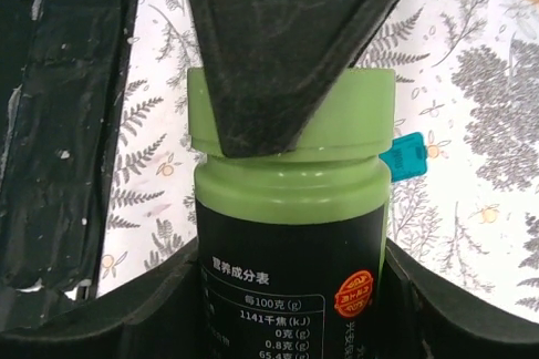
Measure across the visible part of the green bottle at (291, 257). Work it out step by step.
True span ≈ 4.4 cm
Opposite edges: (199, 257), (382, 257)
Span in the image = 382 - 199 = 183 px
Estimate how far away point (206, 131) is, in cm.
9.1
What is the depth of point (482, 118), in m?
0.330
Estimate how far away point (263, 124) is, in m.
0.077
